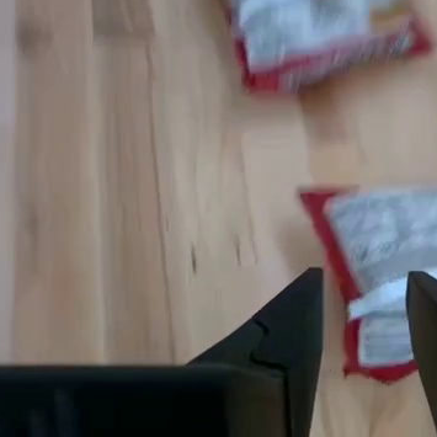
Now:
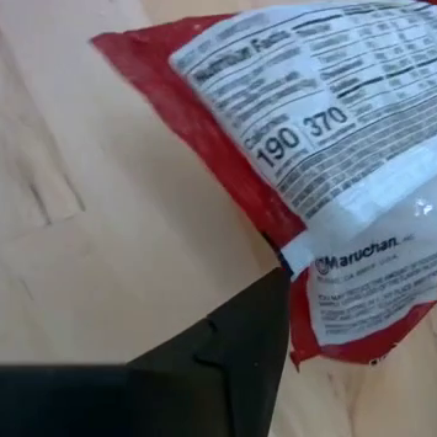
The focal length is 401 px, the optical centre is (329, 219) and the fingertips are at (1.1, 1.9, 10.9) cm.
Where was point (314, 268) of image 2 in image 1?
[364, 319]
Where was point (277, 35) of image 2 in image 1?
[377, 202]
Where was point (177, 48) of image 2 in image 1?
[330, 201]
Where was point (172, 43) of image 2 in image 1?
[328, 198]
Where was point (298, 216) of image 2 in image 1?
[362, 289]
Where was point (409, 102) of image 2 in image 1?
[436, 245]
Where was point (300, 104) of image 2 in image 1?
[379, 236]
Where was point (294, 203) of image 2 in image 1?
[362, 283]
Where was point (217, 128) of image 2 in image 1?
[337, 240]
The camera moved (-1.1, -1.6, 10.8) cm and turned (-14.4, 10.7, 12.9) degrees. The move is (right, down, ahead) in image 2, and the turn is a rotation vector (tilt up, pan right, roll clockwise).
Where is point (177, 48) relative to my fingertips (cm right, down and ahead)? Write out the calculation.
In image 1: (330, 201)
Lens distortion: small
Corrected for the turn = (330, 201) rotated by (14.4, -10.7, -12.9) degrees = (237, 105)
Parallax in x = 237 - 177 = 60 px
Pixels from centre = 237 - 329 = -92 px
Depth = (focal length × move right - pixels from centre × move ahead) / parallax = (401 × (-1.1) - (-92) × 10.8) / 60 = (-441.1 - (-993.6)) / 60 = 552.5 / 60 = 9.2 cm
Right of the camera = (x - centre x) × depth / focal length = (177 - 329) × 9.2 / 401 = -3.5 cm
Down from the camera = (y - centre y) × depth / focal length = (48 - 219) × 9.2 / 401 = -3.9 cm
Offset = (right, down, depth) - fingertips = (-3.5, -3.9, 9.2) - (1.1, 1.9, 10.9) = (-4.6, -5.8, -1.7) cm
Would closing now pinch that exact spot? no
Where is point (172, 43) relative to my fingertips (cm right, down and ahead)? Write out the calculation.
In image 1: (328, 198)
Lens distortion: small
Corrected for the turn = (328, 198) rotated by (14.4, -10.7, -12.9) degrees = (234, 102)
Parallax in x = 234 - 172 = 62 px
Pixels from centre = 234 - 329 = -95 px
Depth = (focal length × move right - pixels from centre × move ahead) / parallax = (401 × (-1.1) - (-95) × 10.8) / 62 = (-441.1 - (-1026)) / 62 = 584.9 / 62 = 9.4 cm
Right of the camera = (x - centre x) × depth / focal length = (172 - 329) × 9.4 / 401 = -3.7 cm
Down from the camera = (y - centre y) × depth / focal length = (43 - 219) × 9.4 / 401 = -4.1 cm
Offset = (right, down, depth) - fingertips = (-3.7, -4.1, 9.4) - (1.1, 1.9, 10.9) = (-4.8, -6.0, -1.5) cm
Would closing now pinch that exact spot? no
